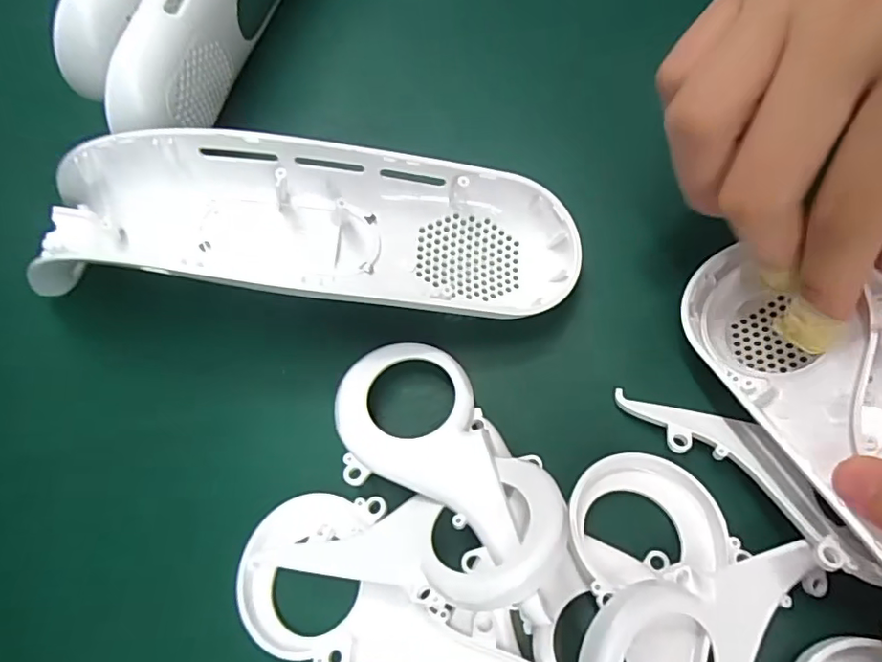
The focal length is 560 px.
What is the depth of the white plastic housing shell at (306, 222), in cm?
19.0
